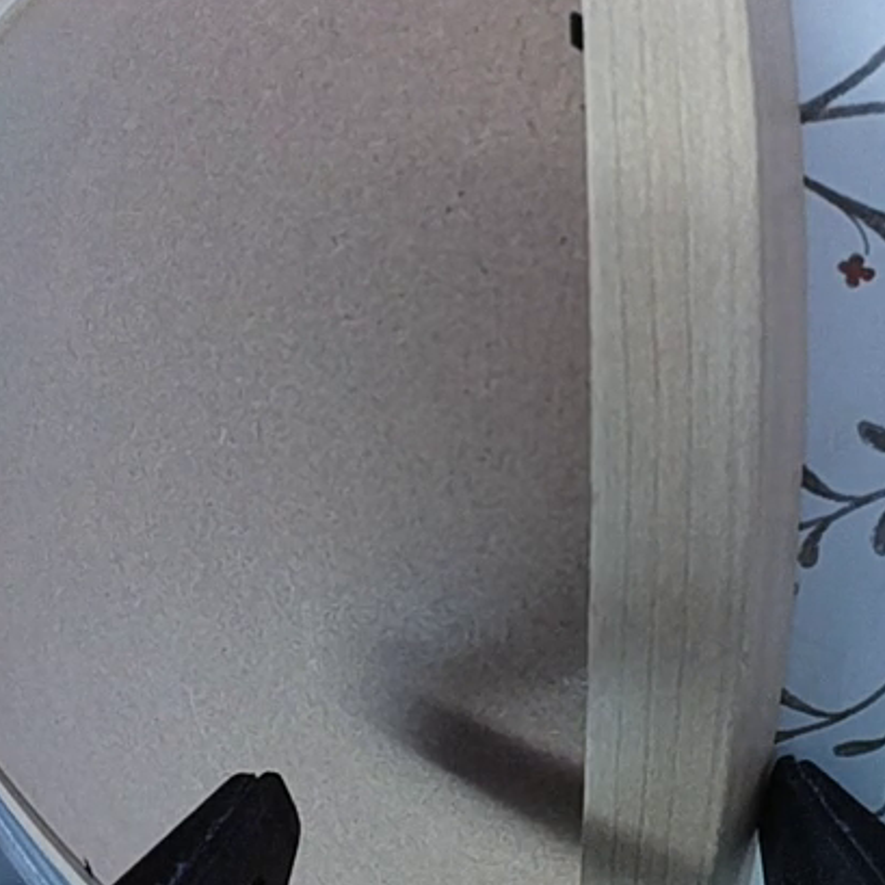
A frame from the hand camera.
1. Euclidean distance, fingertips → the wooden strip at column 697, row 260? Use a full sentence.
The wooden strip at column 697, row 260 lies roughly 3.0 in from the fingertips.
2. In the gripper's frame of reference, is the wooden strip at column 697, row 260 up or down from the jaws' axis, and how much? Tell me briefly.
It's 2.9 in up in the gripper's frame.
